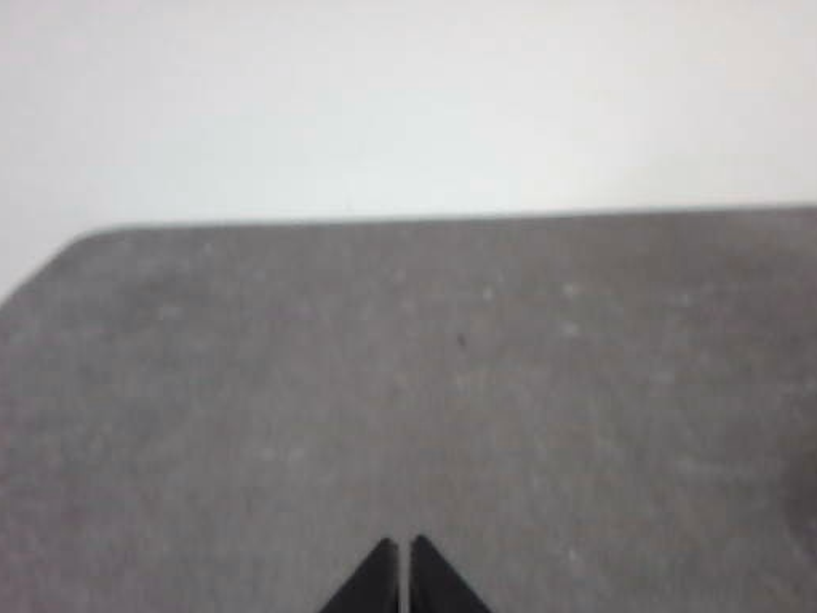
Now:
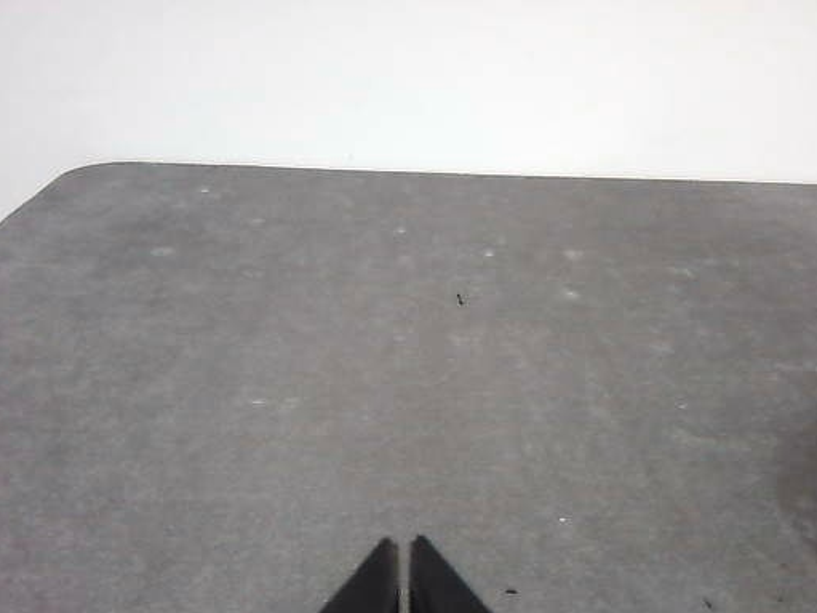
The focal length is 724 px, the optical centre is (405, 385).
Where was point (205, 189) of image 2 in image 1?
[209, 248]
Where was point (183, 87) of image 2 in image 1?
[184, 152]
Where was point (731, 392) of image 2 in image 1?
[735, 417]
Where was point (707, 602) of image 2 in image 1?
out of view
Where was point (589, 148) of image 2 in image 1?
[581, 184]
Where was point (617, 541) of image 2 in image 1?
[628, 574]
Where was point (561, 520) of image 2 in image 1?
[572, 555]
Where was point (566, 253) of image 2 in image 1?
[565, 288]
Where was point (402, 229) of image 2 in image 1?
[401, 275]
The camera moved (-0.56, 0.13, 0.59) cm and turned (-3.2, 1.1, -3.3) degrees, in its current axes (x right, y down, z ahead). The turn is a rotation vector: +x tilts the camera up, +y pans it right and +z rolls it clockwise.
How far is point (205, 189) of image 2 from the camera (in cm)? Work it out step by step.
In image 1: (209, 248)
Lens distortion: small
Without the rotation = (209, 248) rotated by (3.2, -1.1, 3.3) degrees = (201, 193)
Parallax in x = 201 - 205 = -4 px, too small to triangulate
Depth ~ 62.4 cm
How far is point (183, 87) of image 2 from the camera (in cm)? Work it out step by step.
In image 1: (184, 152)
Lens distortion: small
Without the rotation = (184, 152) rotated by (3.2, -1.1, 3.3) degrees = (179, 92)
Parallax in y = 92 - 87 = 5 px, too small to triangulate
Depth ~ 64.1 cm
